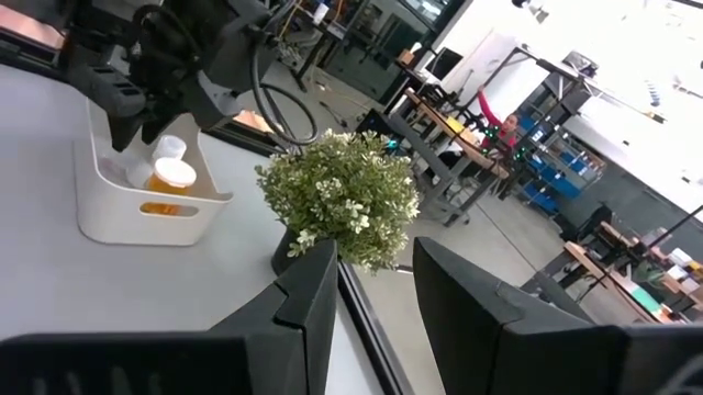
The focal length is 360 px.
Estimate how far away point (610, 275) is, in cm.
213.4
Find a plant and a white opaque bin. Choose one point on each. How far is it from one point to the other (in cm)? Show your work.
Plant: pixel (341, 193), depth: about 37.5 cm
White opaque bin: pixel (113, 221), depth: about 33.8 cm
Gap in the image plane: about 21.8 cm
Depth gap = 37.5 - 33.8 = 3.7 cm
Distance = sqrt(gap in the image plane^2 + depth gap^2) = sqrt(21.8^2 + 3.7^2) = 22.1 cm
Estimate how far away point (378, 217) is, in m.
0.394
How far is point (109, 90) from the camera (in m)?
0.302
